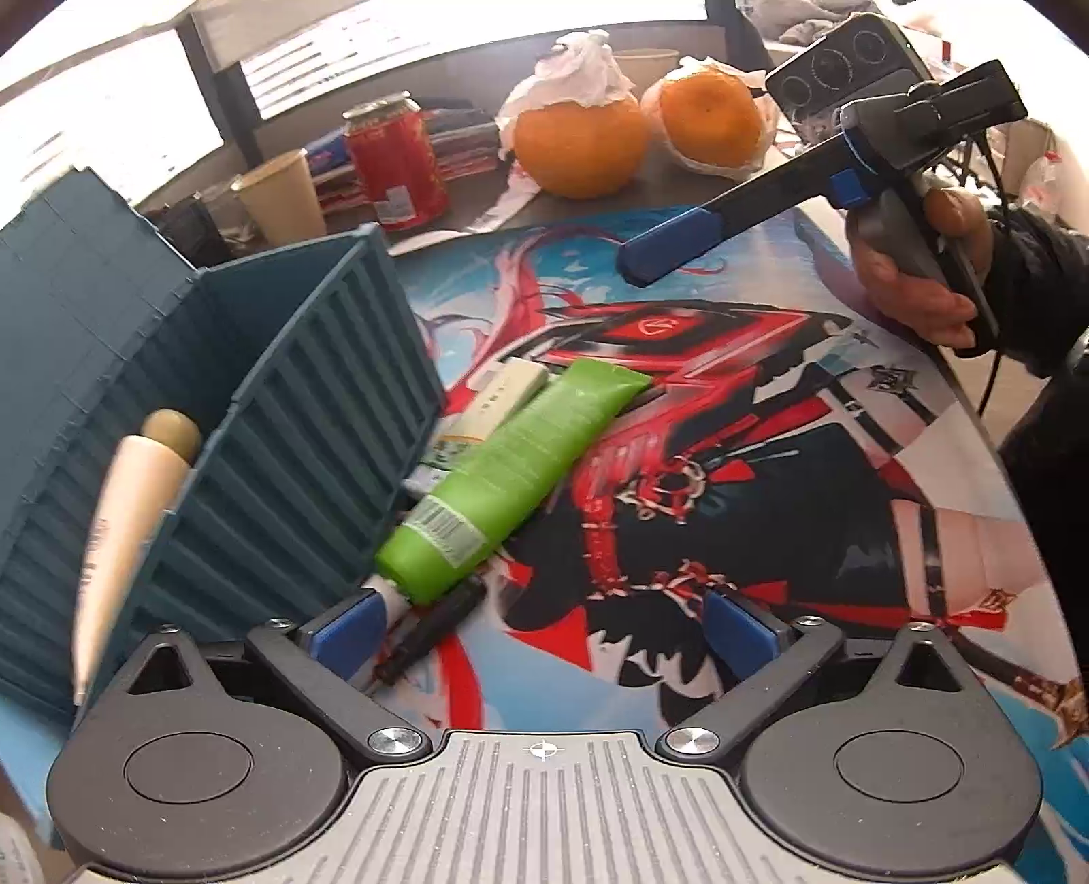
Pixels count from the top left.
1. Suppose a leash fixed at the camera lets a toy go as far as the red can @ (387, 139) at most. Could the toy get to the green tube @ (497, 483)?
yes
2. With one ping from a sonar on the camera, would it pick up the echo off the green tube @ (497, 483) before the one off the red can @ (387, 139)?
yes
